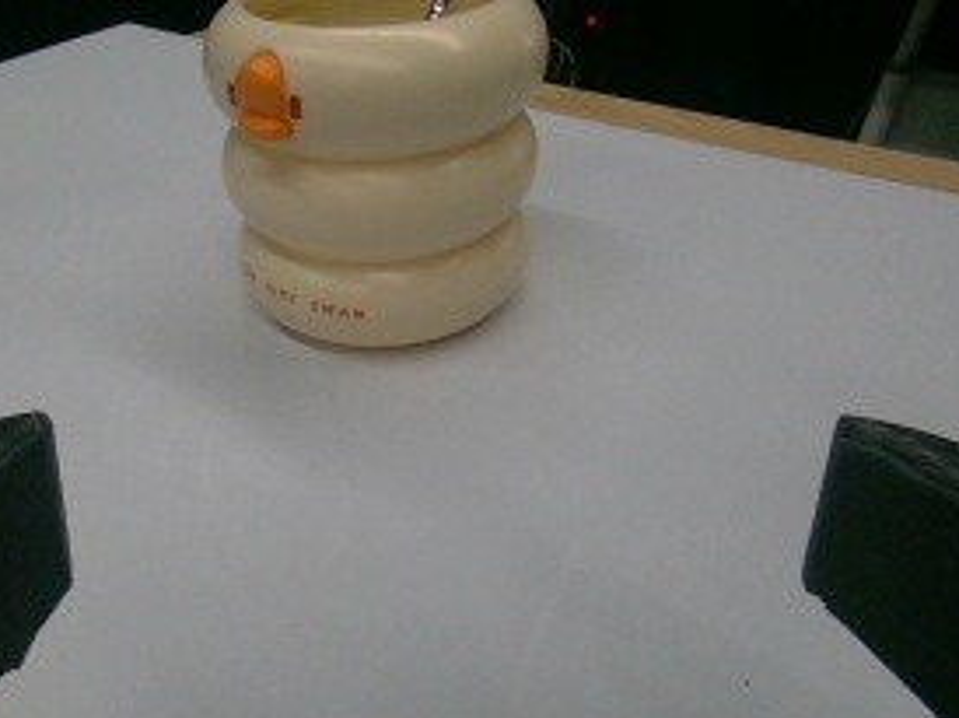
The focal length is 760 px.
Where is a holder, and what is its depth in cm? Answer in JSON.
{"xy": [379, 166], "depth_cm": 21.1}
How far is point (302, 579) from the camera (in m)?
0.187
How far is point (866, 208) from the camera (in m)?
0.313
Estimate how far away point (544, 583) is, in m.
0.183
